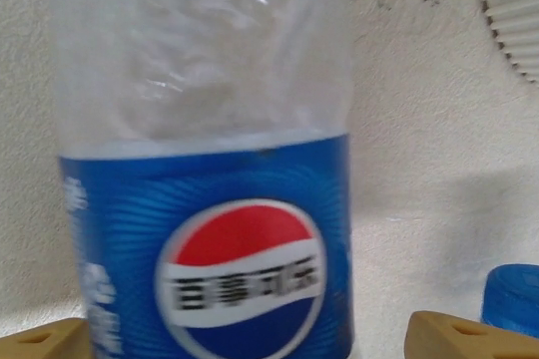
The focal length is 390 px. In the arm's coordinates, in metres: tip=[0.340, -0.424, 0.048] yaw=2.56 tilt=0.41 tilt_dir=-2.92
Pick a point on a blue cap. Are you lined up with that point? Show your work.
Blue cap: at (528, 302)
Spot straight below the gripper: (223, 289)
Gap right in the picture ≈ 0.079 m
Gap up in the picture ≈ 0.000 m
Picture right, in the arm's axes = (cos(yaw), sin(yaw)) = (cos(2.56), sin(2.56)) = (-0.836, 0.549)
Picture up, in the arm's axes = (-sin(yaw), cos(yaw)) = (-0.549, -0.836)
Move = gap right × picture right + gap up × picture up = 0.079 × (-0.836, 0.549) + 0.000 × (-0.549, -0.836) = (-0.066, 0.043) m
Goal = tip + move = (0.340, -0.424) + (-0.066, 0.043) = (0.274, -0.381) m
Length of the move = √((-0.066)² + 0.043²) = 0.079 m
Lined up (within 0.02 m)? 0.079 ≥ 0.02, so no
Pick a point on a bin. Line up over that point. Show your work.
Bin: at (526, 13)
Spot straight below the gripper: (223, 289)
Gap right in the picture ≈ 0.086 m
Gap up in the picture ≈ 0.082 m
Picture right, in the arm's axes = (cos(yaw), sin(yaw)) = (cos(2.56), sin(2.56)) = (-0.836, 0.549)
Picture up, in the arm's axes = (-sin(yaw), cos(yaw)) = (-0.549, -0.836)
Move = gap right × picture right + gap up × picture up = 0.086 × (-0.836, 0.549) + 0.082 × (-0.549, -0.836) = (-0.117, -0.021) m
Goal = tip + move = (0.340, -0.424) + (-0.117, -0.021) = (0.223, -0.445) m
Length of the move = √((-0.117)² + (-0.021)²) = 0.119 m
Lined up to begin with (within 0.02 m)? 0.119 ≥ 0.02, so no
